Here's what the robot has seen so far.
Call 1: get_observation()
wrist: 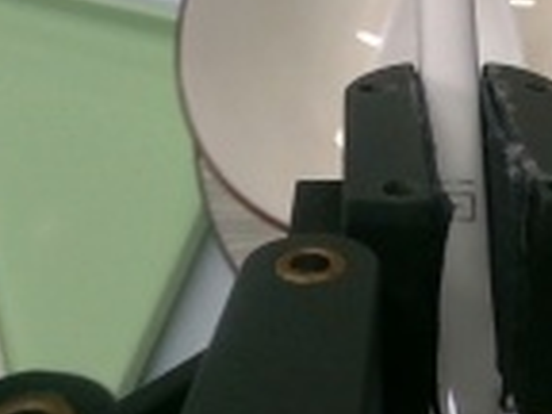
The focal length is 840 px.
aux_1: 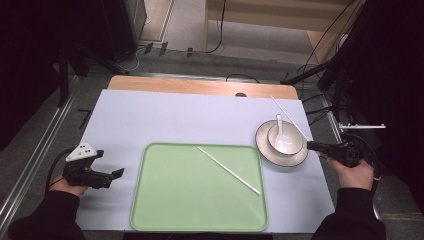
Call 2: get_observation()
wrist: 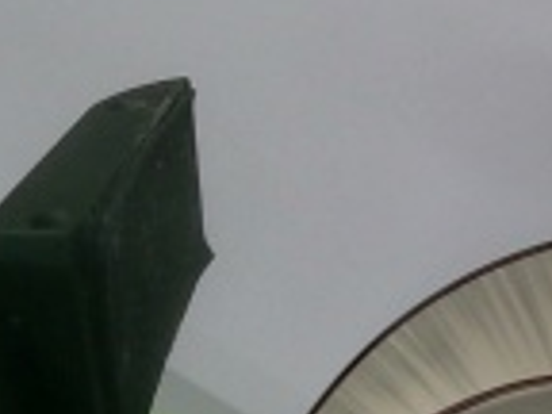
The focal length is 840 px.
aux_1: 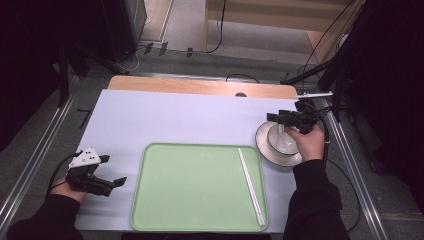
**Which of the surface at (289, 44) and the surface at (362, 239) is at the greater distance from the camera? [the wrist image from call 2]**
The surface at (289, 44)

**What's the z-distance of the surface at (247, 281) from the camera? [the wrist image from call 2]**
24 centimeters

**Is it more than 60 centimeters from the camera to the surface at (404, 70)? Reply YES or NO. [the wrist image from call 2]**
NO

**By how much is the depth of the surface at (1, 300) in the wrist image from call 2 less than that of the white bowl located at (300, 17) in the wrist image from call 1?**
13 centimeters

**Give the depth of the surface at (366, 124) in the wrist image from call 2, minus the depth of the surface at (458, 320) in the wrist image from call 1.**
16 centimeters

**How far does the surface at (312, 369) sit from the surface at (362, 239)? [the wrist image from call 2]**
4 centimeters

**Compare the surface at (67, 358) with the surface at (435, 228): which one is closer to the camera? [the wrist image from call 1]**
The surface at (435, 228)

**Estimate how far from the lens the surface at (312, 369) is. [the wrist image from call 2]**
22 centimeters

